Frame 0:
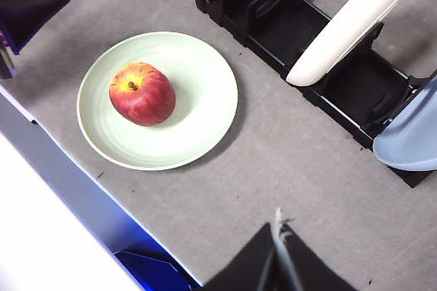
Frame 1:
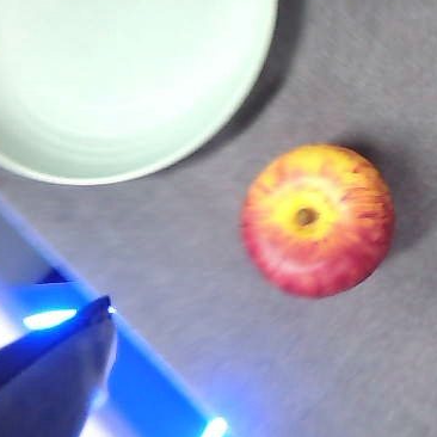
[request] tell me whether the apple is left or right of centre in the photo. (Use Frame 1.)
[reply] Right.
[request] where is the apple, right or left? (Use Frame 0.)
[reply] Left.
